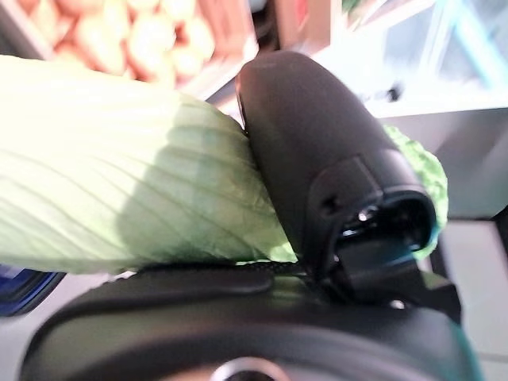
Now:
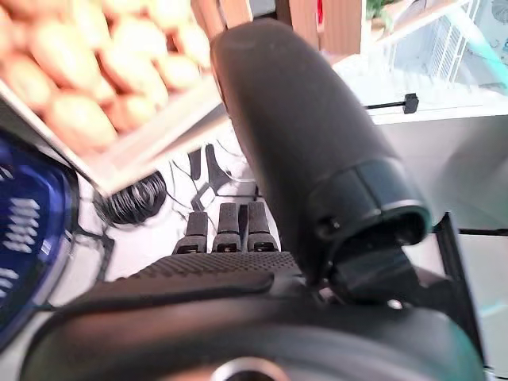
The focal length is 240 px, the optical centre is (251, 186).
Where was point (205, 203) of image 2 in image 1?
hidden
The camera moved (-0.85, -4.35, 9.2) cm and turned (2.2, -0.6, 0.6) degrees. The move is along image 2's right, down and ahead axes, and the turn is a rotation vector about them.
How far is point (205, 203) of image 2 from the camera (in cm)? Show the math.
Same point in image 1: hidden, so can't triangulate
Depth by eye ≈ 122.2 cm
